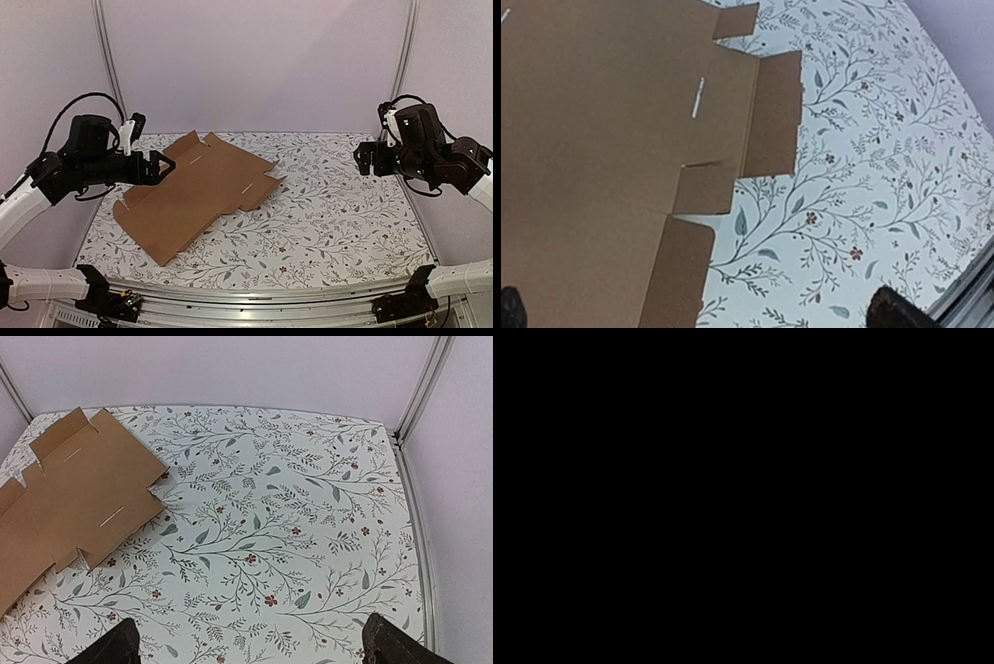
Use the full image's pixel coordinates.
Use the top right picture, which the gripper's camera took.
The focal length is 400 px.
(1) Work out how far left or right the paper box at pixel (571, 141) is from the claw. I need it in centimetres. Number only. Positive means left.
Solution: 12.5
(2) Say the depth of the paper box at pixel (571, 141). I need it in centimetres. Number only.
Solution: 38.7
